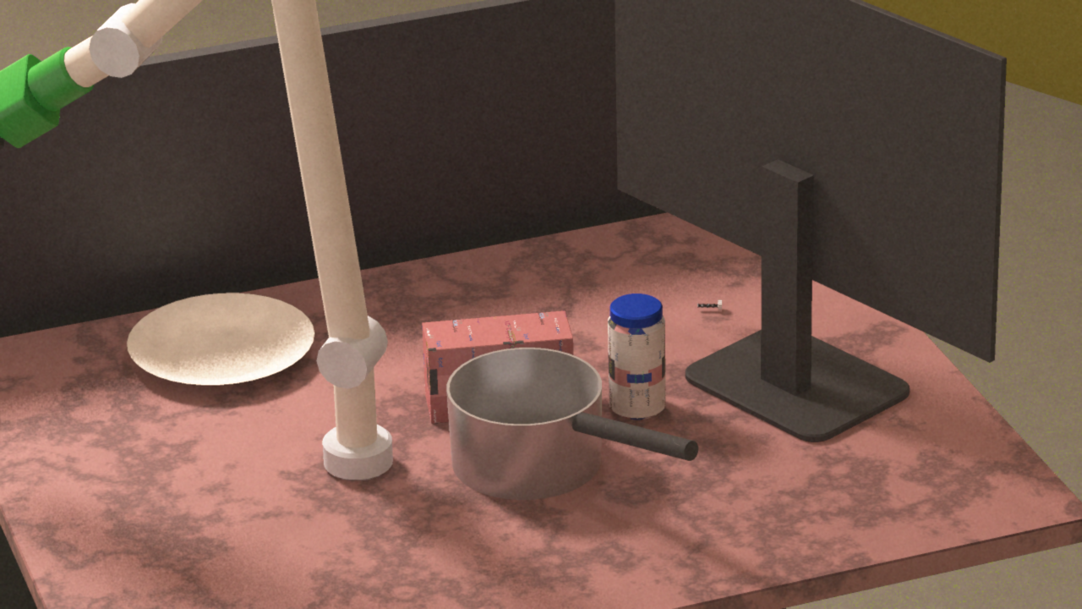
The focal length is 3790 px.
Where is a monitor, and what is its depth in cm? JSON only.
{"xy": [820, 181], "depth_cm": 415.7}
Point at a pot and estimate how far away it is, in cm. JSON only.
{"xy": [536, 425], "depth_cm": 406.6}
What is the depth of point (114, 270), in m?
4.50
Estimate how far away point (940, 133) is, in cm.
398.7
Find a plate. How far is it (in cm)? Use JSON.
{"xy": [221, 338], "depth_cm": 443.4}
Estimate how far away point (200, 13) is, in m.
7.28
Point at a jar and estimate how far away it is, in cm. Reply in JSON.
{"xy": [636, 356], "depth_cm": 421.0}
